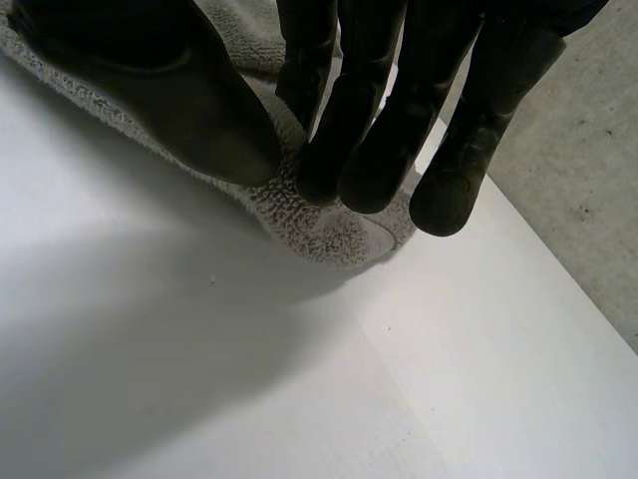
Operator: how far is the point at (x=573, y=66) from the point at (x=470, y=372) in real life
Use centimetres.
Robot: My estimate is 55.5 cm.
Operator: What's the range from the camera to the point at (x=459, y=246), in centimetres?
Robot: 40.7 cm from the camera.
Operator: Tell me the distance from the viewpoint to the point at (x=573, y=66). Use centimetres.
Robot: The camera is 59.1 cm from the point at (x=573, y=66).
